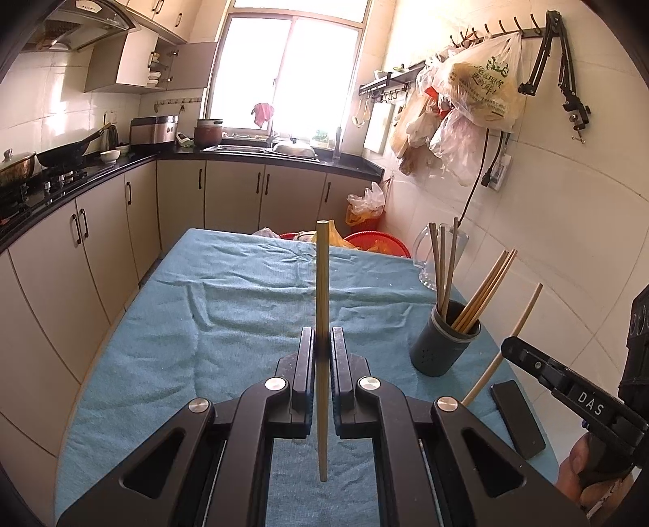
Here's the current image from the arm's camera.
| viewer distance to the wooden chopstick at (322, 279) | 10.9 centimeters |
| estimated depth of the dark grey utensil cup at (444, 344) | 30.5 centimeters |
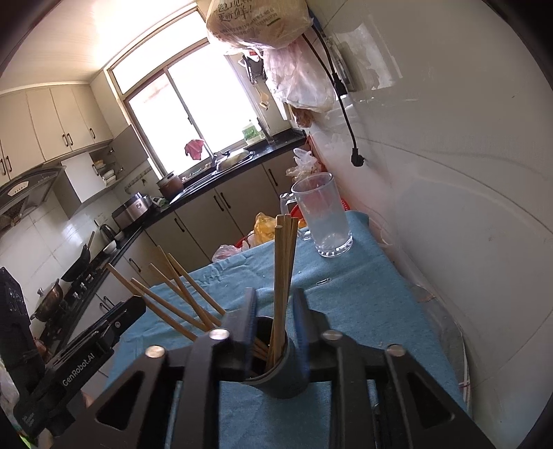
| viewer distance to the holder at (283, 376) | 18.8 centimeters |
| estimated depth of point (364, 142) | 46.9 centimeters |
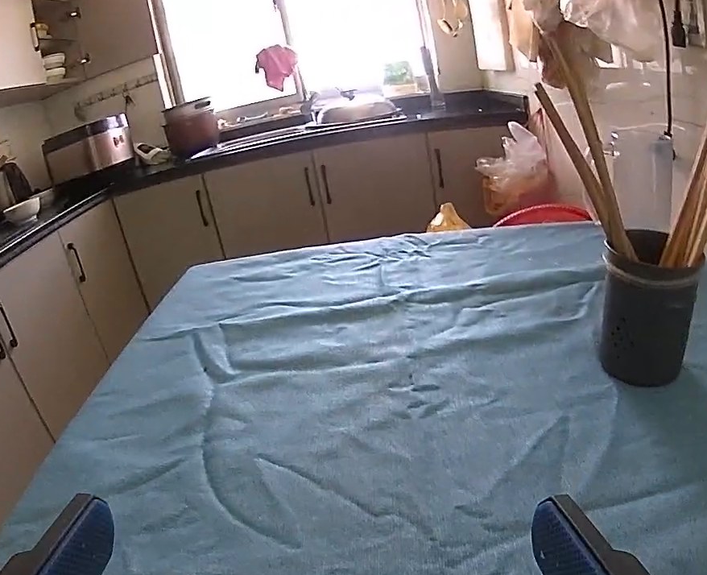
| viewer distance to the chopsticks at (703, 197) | 30.5 centimeters |
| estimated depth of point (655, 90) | 71.3 centimeters |
